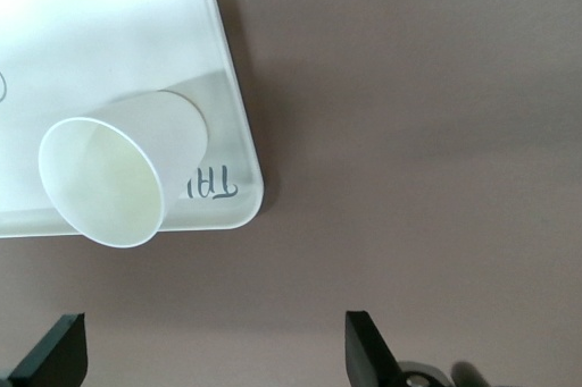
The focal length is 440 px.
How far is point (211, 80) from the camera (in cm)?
27.7
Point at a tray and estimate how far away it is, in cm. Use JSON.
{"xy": [76, 9], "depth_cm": 29.0}
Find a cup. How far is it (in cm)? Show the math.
Position in the image: (107, 198)
Edge pixels: (50, 199), (206, 147)
Apparent span = √((206 - 50)² + (199 - 147)²) = 164 px
Real span ≈ 9.8 cm
Distance from the camera = focal length · real span / apparent span = 440 · 9.8 / 164 = 26.3 cm
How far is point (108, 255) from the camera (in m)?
0.38
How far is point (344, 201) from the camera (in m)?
0.28
